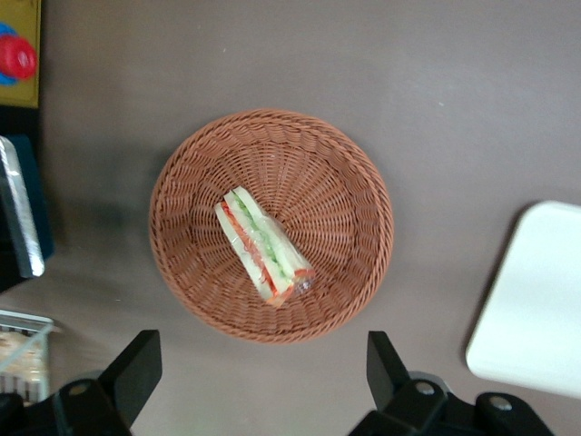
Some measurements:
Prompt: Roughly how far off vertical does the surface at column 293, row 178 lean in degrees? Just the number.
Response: 88

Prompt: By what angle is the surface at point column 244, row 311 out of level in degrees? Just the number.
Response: 57

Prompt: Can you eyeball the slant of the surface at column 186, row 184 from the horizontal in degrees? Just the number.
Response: 63

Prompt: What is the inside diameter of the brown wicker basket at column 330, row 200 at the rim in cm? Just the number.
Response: 27.3

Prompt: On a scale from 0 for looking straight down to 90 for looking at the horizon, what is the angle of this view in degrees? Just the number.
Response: 16

